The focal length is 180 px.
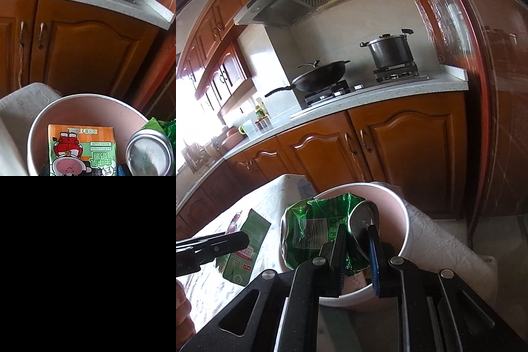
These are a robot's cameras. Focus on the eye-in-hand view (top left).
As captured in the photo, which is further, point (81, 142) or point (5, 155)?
point (5, 155)

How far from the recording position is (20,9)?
541 millimetres

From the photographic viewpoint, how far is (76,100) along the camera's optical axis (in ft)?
0.919

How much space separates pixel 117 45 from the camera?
26.47 inches

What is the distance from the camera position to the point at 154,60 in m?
0.748

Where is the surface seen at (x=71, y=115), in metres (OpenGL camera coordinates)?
(-0.027, -0.045, -0.293)

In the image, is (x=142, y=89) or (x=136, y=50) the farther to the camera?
(x=142, y=89)

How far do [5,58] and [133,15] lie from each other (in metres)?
0.498

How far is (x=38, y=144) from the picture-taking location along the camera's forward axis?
0.694 feet

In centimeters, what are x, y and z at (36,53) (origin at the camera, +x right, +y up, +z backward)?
(-19.6, 13.9, -66.9)

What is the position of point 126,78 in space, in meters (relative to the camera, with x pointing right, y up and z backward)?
(0.167, 0.045, -0.783)

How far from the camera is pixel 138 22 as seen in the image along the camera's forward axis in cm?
60.7

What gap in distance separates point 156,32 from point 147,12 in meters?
0.096

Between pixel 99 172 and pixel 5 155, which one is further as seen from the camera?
pixel 5 155

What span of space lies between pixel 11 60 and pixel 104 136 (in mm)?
653

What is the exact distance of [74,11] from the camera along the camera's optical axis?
57.1 cm

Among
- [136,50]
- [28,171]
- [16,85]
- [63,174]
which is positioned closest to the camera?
[63,174]

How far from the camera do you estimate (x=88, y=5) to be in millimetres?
559

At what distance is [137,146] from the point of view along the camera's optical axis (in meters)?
0.147

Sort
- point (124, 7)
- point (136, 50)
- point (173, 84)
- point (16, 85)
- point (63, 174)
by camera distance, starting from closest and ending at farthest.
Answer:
point (63, 174), point (124, 7), point (173, 84), point (136, 50), point (16, 85)

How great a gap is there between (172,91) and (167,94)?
3.3cm

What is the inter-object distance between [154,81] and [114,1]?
1.159ft

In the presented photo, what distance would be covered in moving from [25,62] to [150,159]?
64.8 cm
